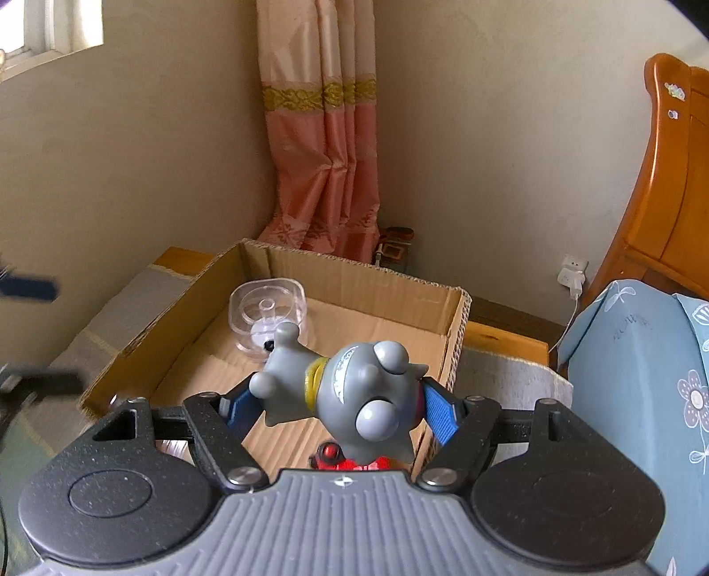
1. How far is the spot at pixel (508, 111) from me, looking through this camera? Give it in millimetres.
667 mm.
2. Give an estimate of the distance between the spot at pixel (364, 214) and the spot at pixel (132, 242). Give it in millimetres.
545 mm.
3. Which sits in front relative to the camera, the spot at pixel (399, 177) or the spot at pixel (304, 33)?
The spot at pixel (304, 33).
